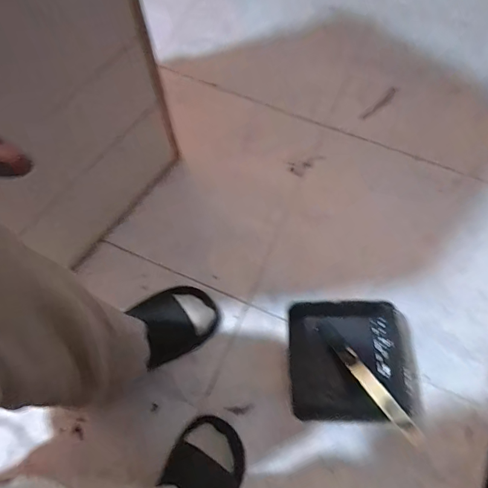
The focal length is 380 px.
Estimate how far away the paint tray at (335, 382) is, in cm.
58.1
